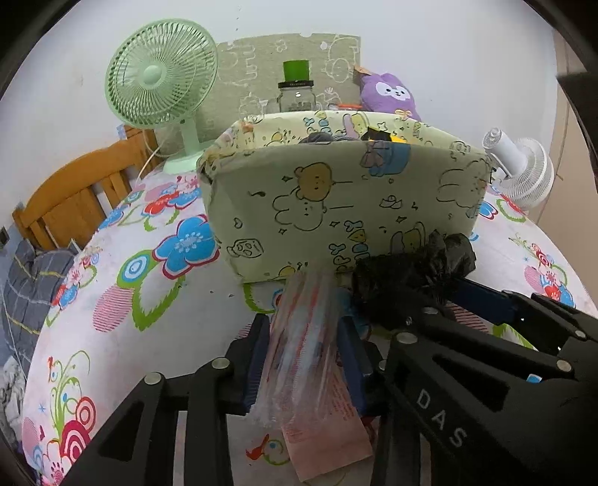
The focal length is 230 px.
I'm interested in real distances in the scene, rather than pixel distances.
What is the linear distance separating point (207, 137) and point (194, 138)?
121mm

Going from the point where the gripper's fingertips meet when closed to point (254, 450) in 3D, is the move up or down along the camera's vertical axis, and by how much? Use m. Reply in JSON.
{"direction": "down", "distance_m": 0.064}

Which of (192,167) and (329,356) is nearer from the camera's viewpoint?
(329,356)

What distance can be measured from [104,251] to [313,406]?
12.14 inches

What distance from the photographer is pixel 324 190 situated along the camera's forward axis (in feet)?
0.385

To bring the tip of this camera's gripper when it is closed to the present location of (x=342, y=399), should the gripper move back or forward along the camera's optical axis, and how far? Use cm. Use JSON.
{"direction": "back", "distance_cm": 3.1}

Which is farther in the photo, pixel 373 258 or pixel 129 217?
pixel 129 217

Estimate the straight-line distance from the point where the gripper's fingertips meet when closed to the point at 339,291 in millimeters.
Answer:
30

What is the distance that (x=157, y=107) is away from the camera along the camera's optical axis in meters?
0.262

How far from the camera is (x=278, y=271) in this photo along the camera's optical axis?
15.8 centimetres

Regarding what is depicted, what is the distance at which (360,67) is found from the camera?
413 mm

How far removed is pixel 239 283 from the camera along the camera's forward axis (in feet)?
0.567

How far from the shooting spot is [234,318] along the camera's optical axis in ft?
0.494

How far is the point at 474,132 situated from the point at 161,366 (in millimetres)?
967

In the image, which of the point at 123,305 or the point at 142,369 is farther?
the point at 123,305

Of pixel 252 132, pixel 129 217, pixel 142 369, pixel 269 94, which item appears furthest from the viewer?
pixel 269 94

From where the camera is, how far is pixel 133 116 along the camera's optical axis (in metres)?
0.259

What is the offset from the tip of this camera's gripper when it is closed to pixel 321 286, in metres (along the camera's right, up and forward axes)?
(0.012, 0.020, 0.002)

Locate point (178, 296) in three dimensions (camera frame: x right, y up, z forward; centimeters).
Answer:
(-10.1, -2.8, 16.7)

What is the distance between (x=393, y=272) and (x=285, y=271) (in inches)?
2.85

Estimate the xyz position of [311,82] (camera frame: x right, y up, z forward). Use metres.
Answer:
(0.019, 0.351, 0.351)

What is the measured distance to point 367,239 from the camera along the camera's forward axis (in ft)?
0.481

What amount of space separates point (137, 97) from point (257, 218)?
1.200 ft

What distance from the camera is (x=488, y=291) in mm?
102

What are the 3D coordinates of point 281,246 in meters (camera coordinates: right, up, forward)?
(-0.012, 0.009, 0.141)

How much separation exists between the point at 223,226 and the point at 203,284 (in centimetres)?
7.1

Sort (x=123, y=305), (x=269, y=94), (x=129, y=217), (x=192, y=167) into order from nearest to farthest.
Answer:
1. (x=123, y=305)
2. (x=129, y=217)
3. (x=192, y=167)
4. (x=269, y=94)
